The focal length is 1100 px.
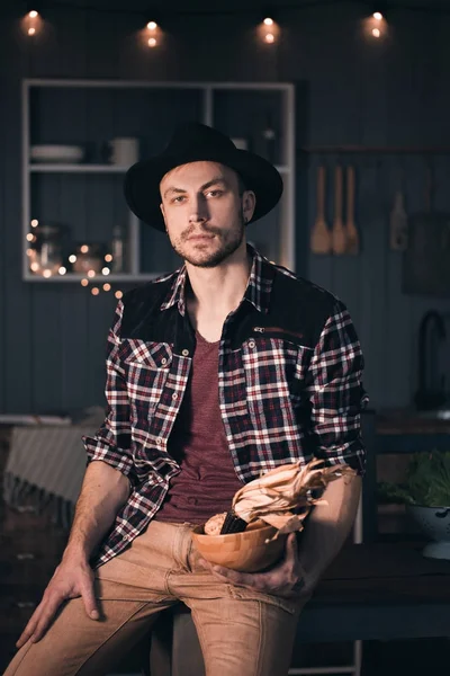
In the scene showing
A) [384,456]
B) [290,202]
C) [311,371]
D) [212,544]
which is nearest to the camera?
[212,544]

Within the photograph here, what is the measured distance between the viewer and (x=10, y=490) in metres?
4.28

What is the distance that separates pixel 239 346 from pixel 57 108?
3321 millimetres

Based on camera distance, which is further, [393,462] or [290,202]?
[290,202]

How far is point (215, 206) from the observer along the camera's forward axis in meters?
2.12

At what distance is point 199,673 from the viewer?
73.5 inches

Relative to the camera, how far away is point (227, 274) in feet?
7.09

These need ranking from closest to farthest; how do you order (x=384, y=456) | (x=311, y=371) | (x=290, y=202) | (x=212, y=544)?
(x=212, y=544)
(x=311, y=371)
(x=384, y=456)
(x=290, y=202)

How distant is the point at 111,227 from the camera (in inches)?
204

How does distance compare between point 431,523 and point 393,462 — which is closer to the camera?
point 431,523

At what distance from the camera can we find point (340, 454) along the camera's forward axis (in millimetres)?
2041

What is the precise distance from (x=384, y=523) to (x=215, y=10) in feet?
8.47

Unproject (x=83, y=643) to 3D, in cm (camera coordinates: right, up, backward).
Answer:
(-25, -54, -193)

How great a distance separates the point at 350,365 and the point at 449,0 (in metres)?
3.68

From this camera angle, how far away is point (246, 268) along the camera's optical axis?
86.0 inches

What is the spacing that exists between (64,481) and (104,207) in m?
1.49

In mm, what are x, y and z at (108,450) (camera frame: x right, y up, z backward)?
(-231, -222, -2174)

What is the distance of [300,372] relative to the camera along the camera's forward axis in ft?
6.76

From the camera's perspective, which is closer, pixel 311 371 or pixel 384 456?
pixel 311 371

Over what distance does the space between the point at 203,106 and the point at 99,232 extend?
76 cm

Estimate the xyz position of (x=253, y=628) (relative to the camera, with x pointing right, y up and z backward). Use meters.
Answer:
(0.05, -0.48, -1.81)

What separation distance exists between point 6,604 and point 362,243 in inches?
96.1

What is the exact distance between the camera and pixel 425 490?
85.6 inches
